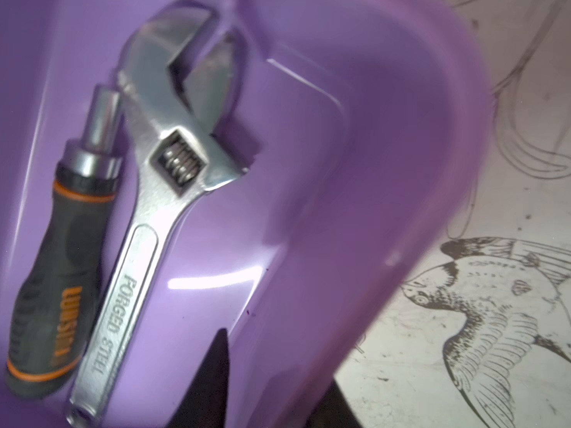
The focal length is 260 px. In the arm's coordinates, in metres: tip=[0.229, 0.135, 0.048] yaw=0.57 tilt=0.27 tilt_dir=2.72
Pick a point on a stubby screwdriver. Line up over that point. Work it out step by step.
Stubby screwdriver: pixel (58, 282)
Where the gripper would land: (274, 289)
Gap right in the picture ≈ -0.092 m
Gap up in the picture ≈ 0.010 m
Picture right, in the arm's axes = (cos(yaw), sin(yaw)) = (cos(0.57), sin(0.57)) = (0.842, 0.540)
Picture up, in the arm's axes = (-sin(yaw), cos(yaw)) = (-0.540, 0.842)
Move = gap right * picture right + gap up * picture up = -0.092 * (0.842, 0.540) + 0.010 * (-0.540, 0.842) = (-0.083, -0.041) m
Goal = tip + move = (0.229, 0.135) + (-0.083, -0.041) = (0.146, 0.094) m
Length of the move = sqrt((-0.083)^2 + (-0.041)^2) = 0.093 m
Already lined up (within 0.02 m)? 0.093 >= 0.02, so no
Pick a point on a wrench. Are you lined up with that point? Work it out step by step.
Wrench: pixel (155, 193)
Where the gripper would land: (274, 289)
Gap right in the picture ≈ -0.049 m
Gap up in the picture ≈ 0.047 m
Picture right, in the arm's axes = (cos(yaw), sin(yaw)) = (cos(0.57), sin(0.57)) = (0.842, 0.540)
Picture up, in the arm's axes = (-sin(yaw), cos(yaw)) = (-0.540, 0.842)
Move = gap right * picture right + gap up * picture up = -0.049 * (0.842, 0.540) + 0.047 * (-0.540, 0.842) = (-0.067, 0.013) m
Goal = tip + move = (0.229, 0.135) + (-0.067, 0.013) = (0.162, 0.148) m
Length of the move = sqrt((-0.067)^2 + 0.013^2) = 0.068 m
Lined up (within 0.02 m)? 0.068 >= 0.02, so no
